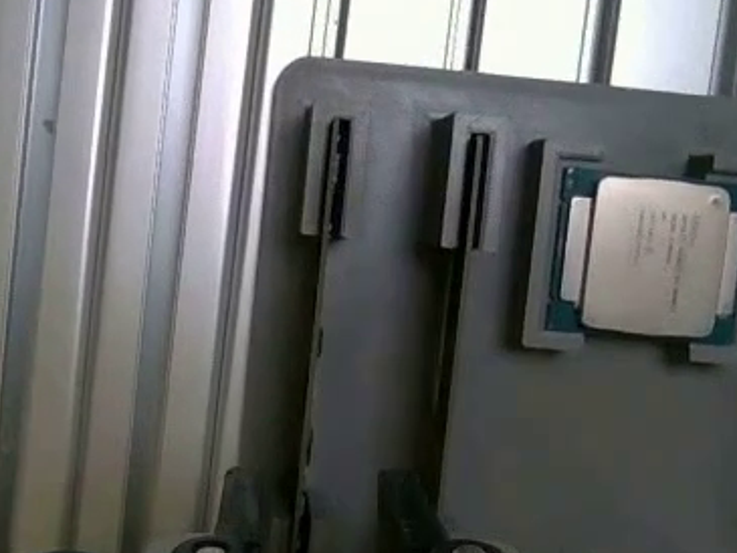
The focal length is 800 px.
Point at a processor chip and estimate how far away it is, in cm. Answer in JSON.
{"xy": [659, 231], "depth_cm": 21.4}
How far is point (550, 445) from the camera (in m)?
0.231
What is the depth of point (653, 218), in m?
0.214
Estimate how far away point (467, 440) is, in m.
0.230
